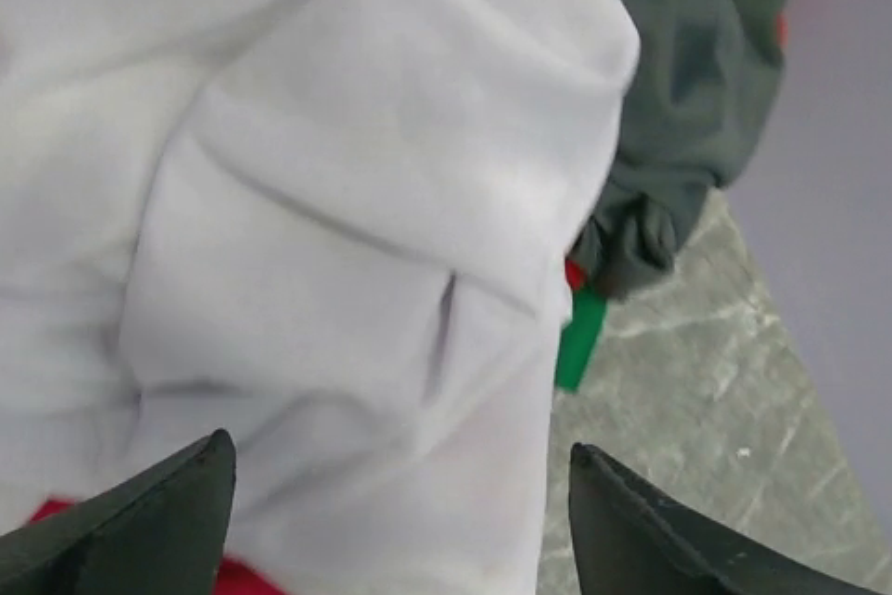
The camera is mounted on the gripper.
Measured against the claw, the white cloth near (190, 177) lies left.
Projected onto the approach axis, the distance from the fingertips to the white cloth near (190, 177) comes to 0.08 meters.
